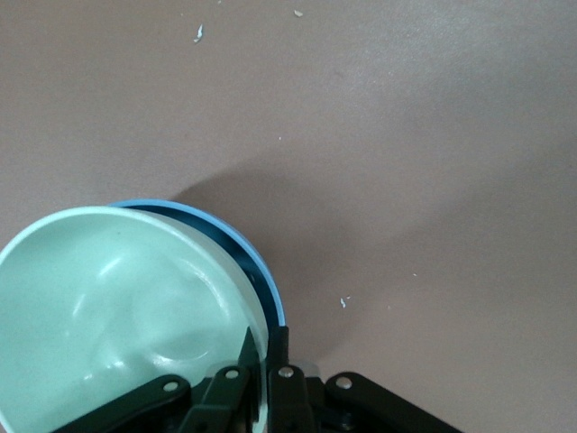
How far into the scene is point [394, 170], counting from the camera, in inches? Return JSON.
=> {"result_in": 8.0}
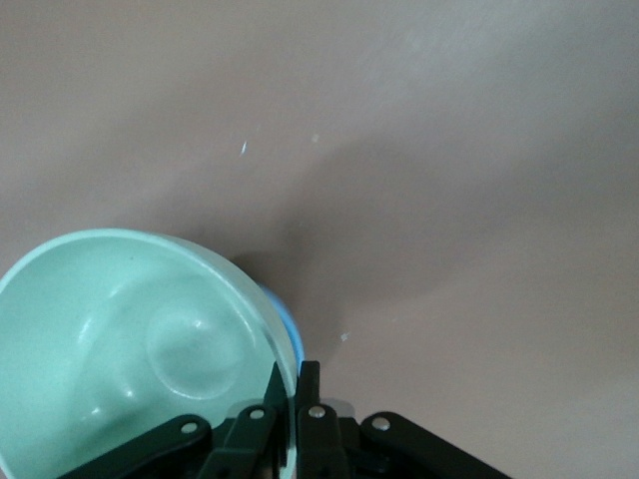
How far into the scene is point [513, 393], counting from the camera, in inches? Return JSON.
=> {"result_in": 13.5}
